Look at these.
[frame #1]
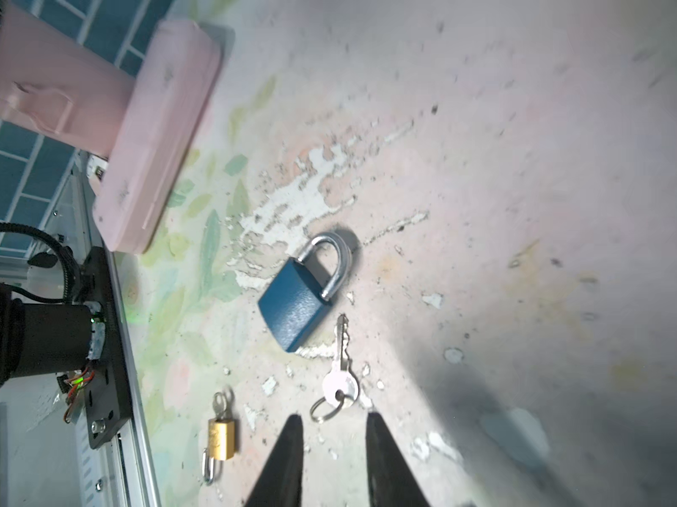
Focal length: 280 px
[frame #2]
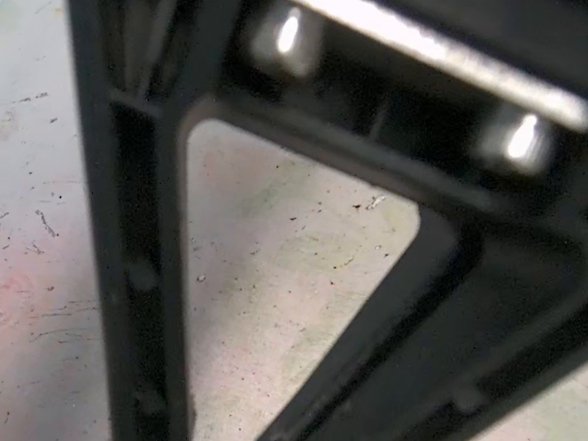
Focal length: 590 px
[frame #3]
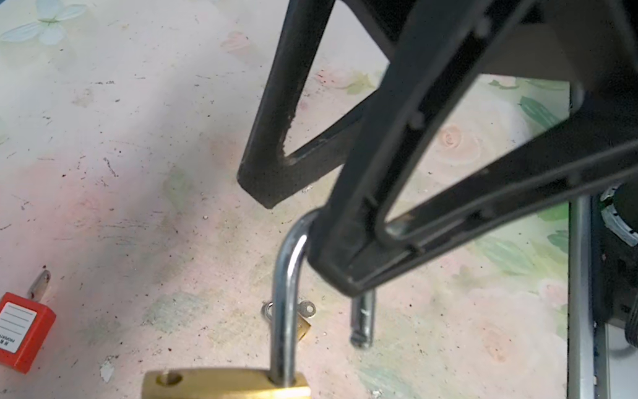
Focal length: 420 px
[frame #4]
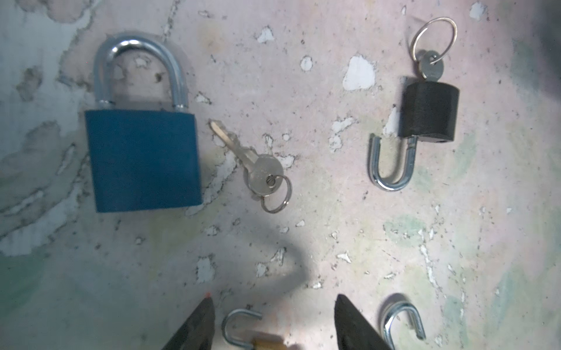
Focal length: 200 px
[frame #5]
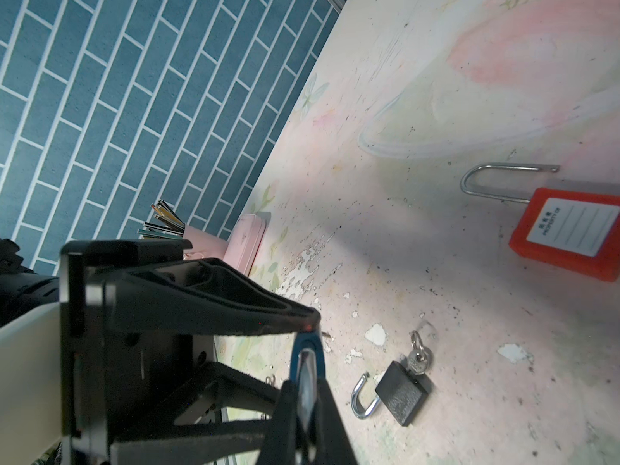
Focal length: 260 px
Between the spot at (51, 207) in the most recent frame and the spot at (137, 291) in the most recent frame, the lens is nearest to the spot at (137, 291) in the most recent frame.
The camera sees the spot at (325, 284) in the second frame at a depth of 30.4 centimeters.
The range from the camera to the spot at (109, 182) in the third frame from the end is 36.9 centimeters.
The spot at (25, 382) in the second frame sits 28.4 centimeters from the camera.
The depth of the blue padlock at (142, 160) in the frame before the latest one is 7.2 centimeters.
